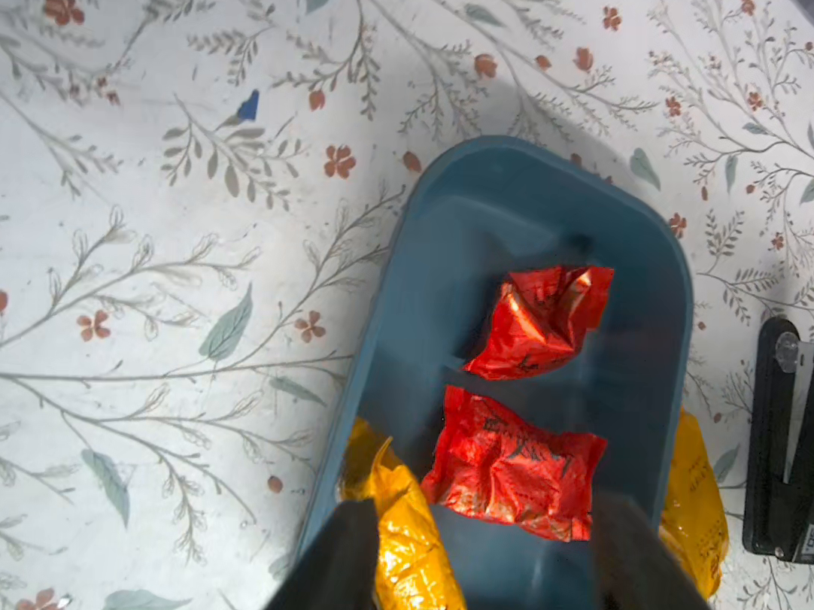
Q: To crop away whatever lies beyond the red sachet at x=511, y=473, on the side opposite the black stapler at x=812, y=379, which edge of the image would you trim, left or right?
A: left
Q: Treating the image as a 2D array with row 0 at the bottom, is the black stapler in a higher-numbered row than the red sachet at x=511, y=473?
A: yes
Q: If I exchange the positions of the black stapler and the red sachet at x=511, y=473, which way does the red sachet at x=511, y=473 travel in this photo, right or left?
A: right
